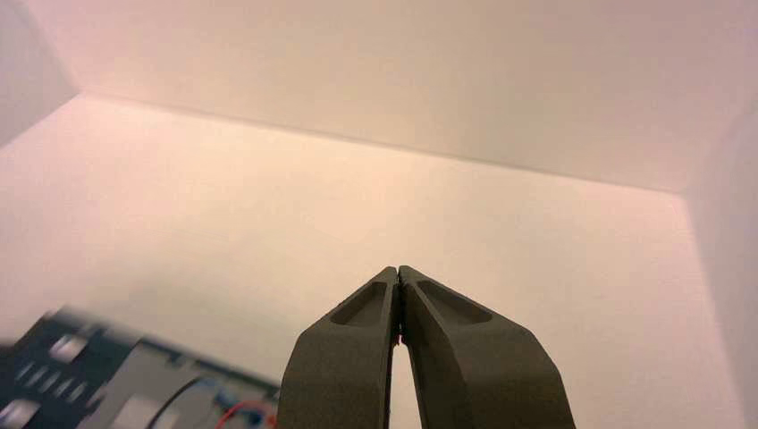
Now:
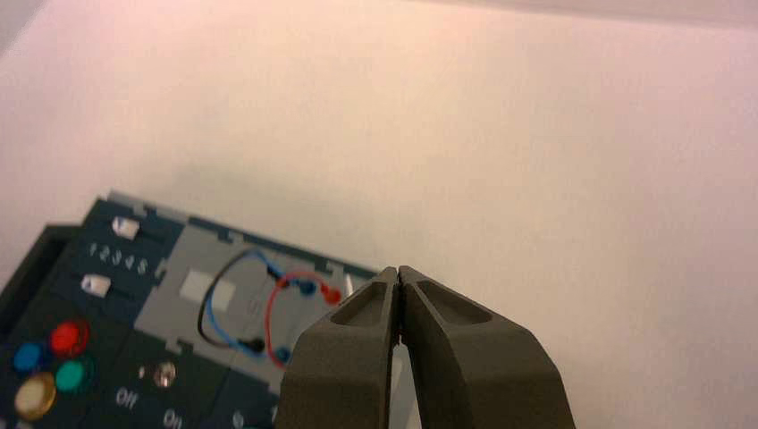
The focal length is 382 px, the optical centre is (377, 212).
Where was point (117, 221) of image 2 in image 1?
[64, 339]
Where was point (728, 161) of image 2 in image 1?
[642, 296]
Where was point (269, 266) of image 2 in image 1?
[218, 395]
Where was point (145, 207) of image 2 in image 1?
[94, 326]
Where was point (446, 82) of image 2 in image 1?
[401, 217]
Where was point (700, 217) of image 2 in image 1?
[626, 348]
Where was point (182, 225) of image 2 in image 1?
[131, 346]
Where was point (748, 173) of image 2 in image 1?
[658, 308]
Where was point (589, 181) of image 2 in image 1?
[528, 312]
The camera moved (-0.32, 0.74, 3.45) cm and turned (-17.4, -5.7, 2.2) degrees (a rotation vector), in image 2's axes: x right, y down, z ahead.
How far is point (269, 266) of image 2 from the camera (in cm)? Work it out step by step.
Match in image 1: (218, 395)
Lens distortion: small
Without the rotation = (218, 395) rotated by (17.4, 5.7, -2.2) degrees = (277, 268)
Parallax in x = 277 − 269 = 8 px, too small to triangulate
Estimated depth ≈ 33.0 cm
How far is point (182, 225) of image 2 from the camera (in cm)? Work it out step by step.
Match in image 1: (131, 346)
Lens distortion: small
Without the rotation = (131, 346) rotated by (17.4, 5.7, -2.2) degrees = (196, 229)
Parallax in x = 196 − 182 = 14 px
Pixels from centre = 196 − 377 = -181 px
Depth = (focal length × move right − pixels from centre × move ahead) / parallax = (382 × (-0.32) − (-181) × 3.45) / 14 = (-122.24 − (-624.45)) / 14 = 502.21 / 14 = 35.9 cm
